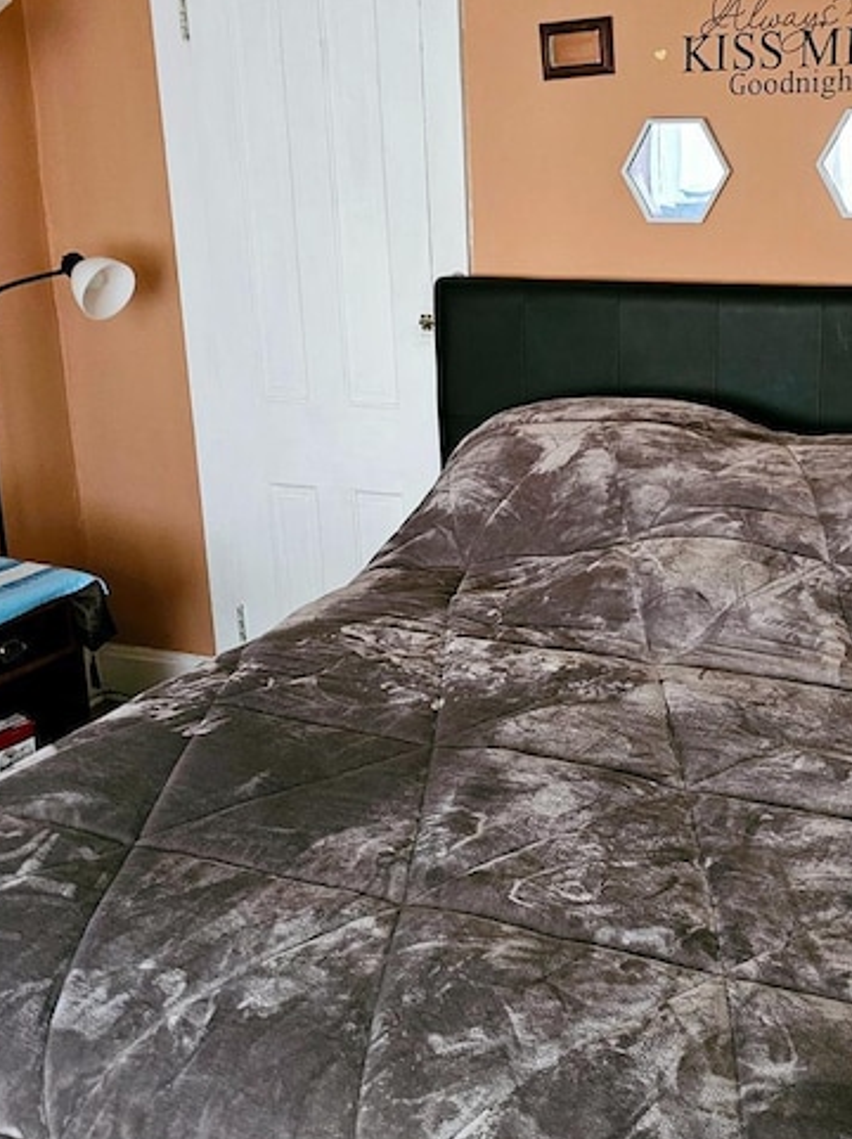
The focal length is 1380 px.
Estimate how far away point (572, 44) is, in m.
2.916
